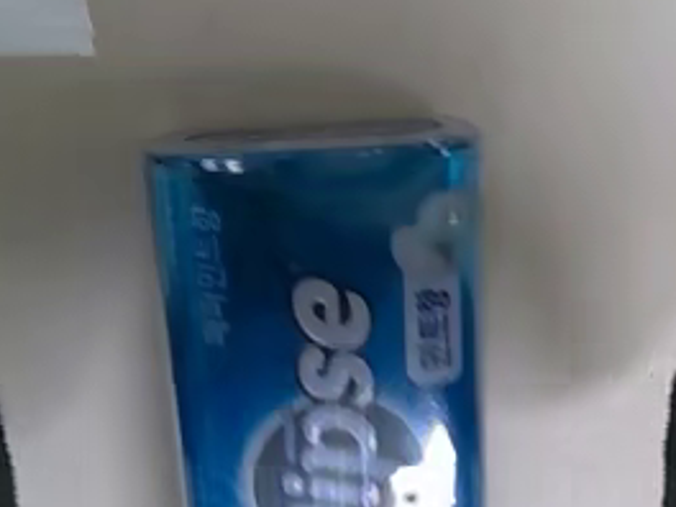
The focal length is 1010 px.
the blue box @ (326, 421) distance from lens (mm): 121
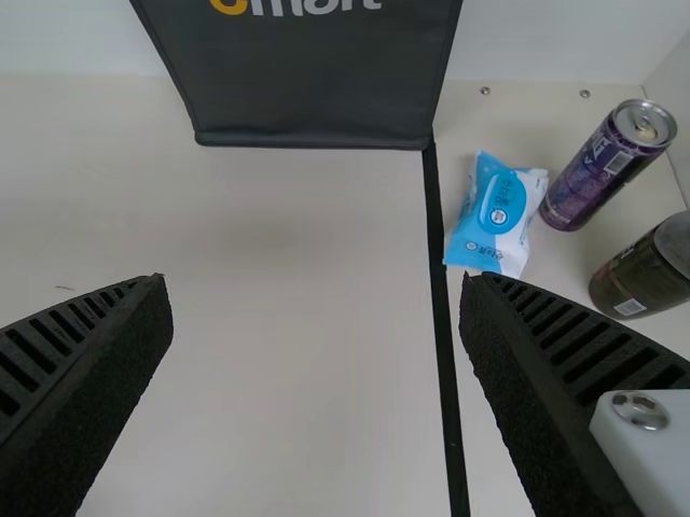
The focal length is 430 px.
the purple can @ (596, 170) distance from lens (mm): 415
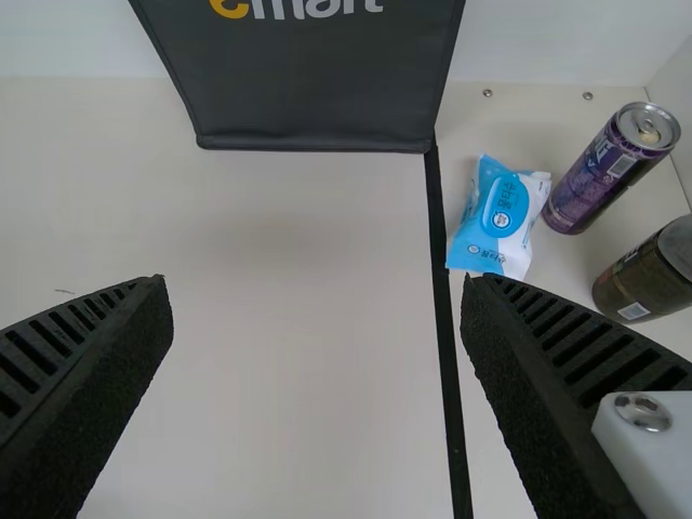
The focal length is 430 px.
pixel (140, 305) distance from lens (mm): 96
